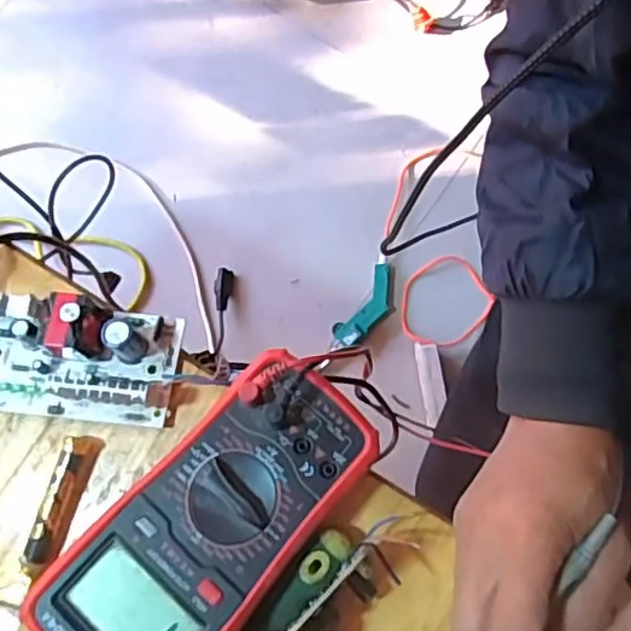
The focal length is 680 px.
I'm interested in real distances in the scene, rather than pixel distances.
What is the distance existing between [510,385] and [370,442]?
87mm

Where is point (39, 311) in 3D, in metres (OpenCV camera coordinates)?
(-0.163, -0.004, 0.423)

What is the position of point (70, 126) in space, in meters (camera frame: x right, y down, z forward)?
(-0.371, -0.292, 1.051)

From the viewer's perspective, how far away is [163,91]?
106.5cm

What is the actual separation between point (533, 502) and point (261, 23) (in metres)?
0.977

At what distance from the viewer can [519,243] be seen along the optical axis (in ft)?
1.215

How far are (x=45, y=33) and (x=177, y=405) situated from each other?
0.905m

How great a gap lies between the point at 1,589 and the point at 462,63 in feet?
3.030

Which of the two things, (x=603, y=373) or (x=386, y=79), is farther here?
(x=386, y=79)

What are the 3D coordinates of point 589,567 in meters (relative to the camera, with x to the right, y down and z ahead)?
(0.131, 0.119, 0.326)

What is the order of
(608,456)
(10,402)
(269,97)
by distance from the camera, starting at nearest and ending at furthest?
(608,456) → (10,402) → (269,97)

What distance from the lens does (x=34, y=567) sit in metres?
0.400

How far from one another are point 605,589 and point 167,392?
25.8 cm

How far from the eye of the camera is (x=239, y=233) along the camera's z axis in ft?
3.366

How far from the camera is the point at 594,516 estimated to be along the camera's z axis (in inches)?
12.87

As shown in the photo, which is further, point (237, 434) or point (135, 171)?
point (135, 171)

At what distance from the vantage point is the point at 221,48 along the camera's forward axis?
1.088 metres

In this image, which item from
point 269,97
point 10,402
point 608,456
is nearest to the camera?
point 608,456

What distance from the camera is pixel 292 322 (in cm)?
97.7

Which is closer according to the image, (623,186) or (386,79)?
(623,186)

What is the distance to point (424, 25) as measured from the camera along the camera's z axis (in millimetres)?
1048

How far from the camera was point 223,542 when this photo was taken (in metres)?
0.362

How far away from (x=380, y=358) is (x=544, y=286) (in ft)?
1.902
